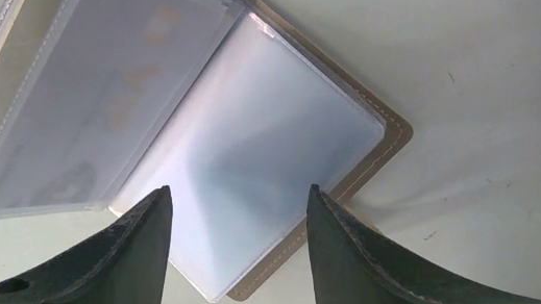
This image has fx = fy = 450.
[INFO] lateral gap to the lifted sleeve at pixel column 99, row 95: Left: 4.2 centimeters.
[INFO] fingertip plane to the lifted sleeve at pixel column 99, row 95: 1.8 centimeters.
